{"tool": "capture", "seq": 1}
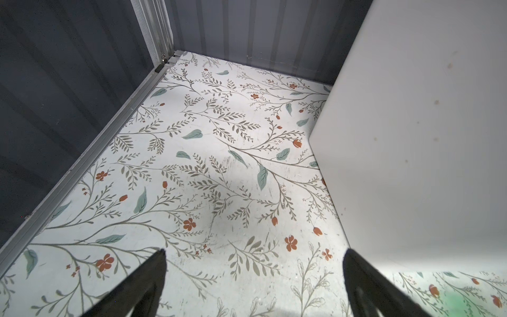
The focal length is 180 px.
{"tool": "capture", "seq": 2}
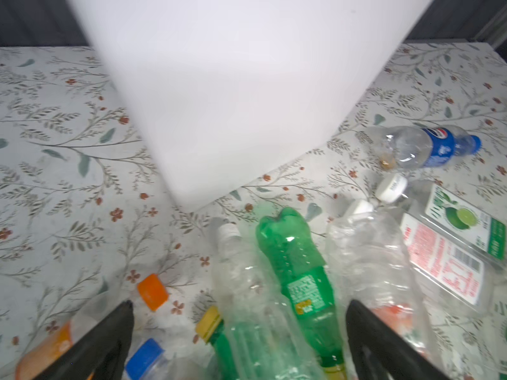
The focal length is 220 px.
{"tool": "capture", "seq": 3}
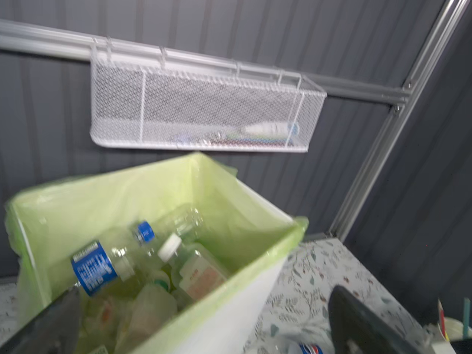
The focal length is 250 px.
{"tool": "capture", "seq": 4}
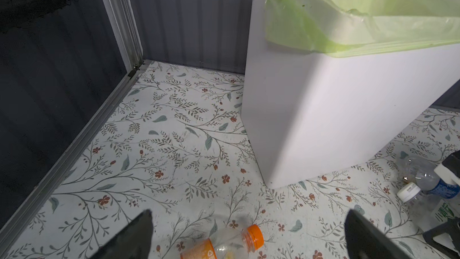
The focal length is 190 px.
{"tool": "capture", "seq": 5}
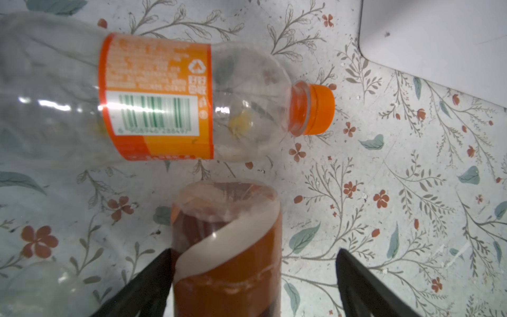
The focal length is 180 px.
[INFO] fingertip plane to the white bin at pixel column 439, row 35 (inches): 3
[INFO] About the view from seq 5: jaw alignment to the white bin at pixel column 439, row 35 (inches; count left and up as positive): (-5, +4)
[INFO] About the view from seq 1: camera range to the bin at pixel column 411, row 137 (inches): 5
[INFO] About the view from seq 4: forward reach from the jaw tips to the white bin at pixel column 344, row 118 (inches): 6
